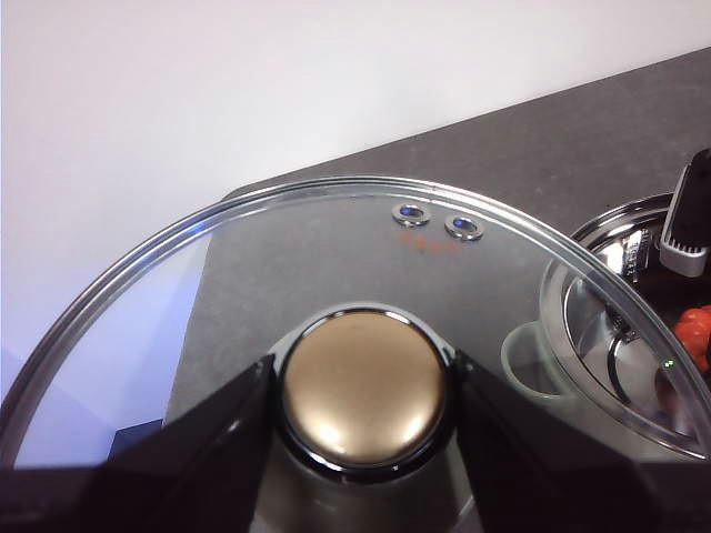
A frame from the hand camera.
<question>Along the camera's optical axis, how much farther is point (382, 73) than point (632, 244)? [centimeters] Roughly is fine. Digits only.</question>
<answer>35</answer>
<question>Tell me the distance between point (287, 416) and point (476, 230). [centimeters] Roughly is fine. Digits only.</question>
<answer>14</answer>
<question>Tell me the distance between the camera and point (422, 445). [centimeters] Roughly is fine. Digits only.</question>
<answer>10</answer>
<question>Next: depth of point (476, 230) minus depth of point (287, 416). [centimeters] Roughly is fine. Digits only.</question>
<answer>11</answer>
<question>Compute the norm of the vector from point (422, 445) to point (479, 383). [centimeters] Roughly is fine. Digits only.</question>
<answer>2</answer>
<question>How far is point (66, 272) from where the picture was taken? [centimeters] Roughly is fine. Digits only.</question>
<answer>101</answer>
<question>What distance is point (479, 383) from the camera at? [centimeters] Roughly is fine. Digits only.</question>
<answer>11</answer>
